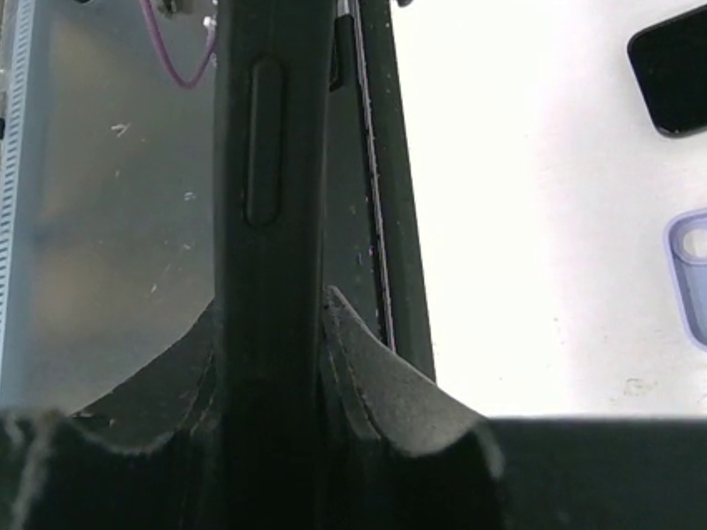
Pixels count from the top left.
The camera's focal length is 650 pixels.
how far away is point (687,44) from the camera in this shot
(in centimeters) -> It's roughly 37.6cm from the lens.
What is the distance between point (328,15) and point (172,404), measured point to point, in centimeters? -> roughly 4.9cm
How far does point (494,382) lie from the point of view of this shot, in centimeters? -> Maybe 40.4cm.
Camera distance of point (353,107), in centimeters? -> It's about 49.4cm away.
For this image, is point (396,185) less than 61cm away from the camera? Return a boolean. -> True
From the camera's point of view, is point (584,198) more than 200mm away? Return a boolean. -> True
